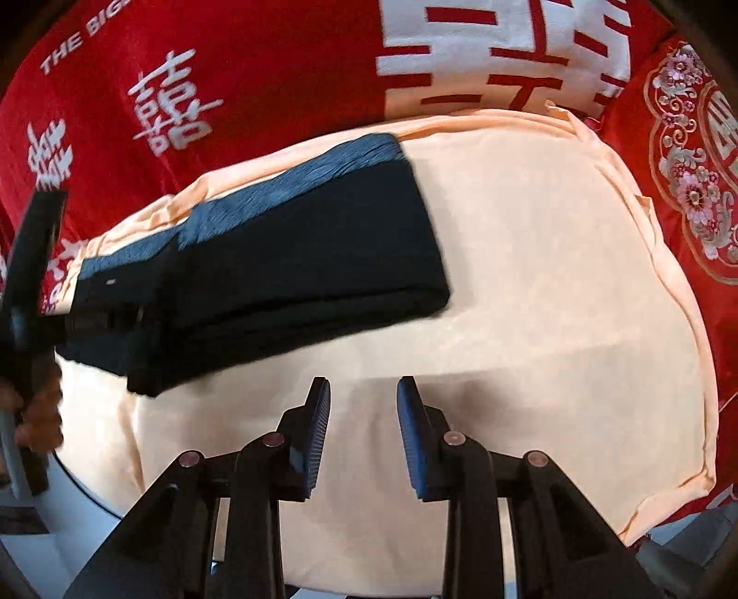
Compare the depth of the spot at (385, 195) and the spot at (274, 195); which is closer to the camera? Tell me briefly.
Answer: The spot at (385, 195) is nearer the lens.
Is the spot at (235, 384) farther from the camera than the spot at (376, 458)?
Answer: Yep.
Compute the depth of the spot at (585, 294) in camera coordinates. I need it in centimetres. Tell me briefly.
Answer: 16.5 cm, roughly.
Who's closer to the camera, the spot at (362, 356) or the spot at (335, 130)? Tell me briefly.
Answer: The nearer one is the spot at (362, 356).
